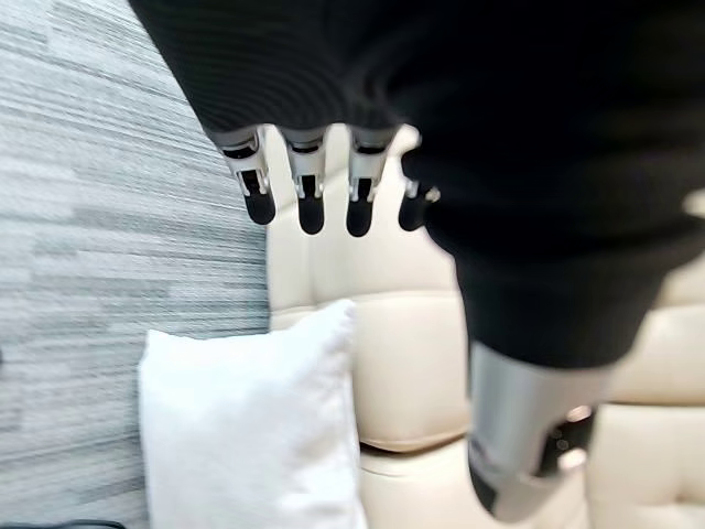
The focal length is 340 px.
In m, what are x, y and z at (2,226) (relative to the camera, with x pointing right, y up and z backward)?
(-0.495, 0.082, -0.475)

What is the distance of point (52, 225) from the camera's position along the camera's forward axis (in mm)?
511

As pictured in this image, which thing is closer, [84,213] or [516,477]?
[516,477]

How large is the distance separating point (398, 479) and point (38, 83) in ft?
2.538

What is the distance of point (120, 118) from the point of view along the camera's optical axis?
581mm

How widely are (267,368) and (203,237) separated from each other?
13.80 inches

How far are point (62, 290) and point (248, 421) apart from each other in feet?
1.176

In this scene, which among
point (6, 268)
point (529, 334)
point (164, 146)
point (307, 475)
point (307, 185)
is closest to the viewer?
point (529, 334)

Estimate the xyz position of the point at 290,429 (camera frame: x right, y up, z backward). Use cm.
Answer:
(-7.9, -16.3, -39.1)

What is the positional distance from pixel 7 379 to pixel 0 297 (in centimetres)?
11.2

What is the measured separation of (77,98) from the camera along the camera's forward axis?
0.545 m

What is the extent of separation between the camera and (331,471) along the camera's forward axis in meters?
0.385

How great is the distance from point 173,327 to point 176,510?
0.279 metres

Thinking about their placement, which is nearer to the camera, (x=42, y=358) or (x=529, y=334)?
(x=529, y=334)

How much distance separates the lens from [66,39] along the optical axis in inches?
21.35

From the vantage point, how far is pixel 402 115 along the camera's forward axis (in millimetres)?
67

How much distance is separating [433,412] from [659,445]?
24.99 inches

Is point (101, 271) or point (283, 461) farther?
point (101, 271)

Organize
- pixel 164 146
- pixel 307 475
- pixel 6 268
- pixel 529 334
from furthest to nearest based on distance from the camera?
1. pixel 164 146
2. pixel 6 268
3. pixel 307 475
4. pixel 529 334

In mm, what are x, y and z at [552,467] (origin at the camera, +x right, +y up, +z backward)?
(40, -38, -72)

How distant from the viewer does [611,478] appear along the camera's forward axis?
76.1 cm

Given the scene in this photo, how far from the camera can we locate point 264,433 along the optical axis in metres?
0.401

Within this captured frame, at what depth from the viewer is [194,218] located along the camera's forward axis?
2.110 ft
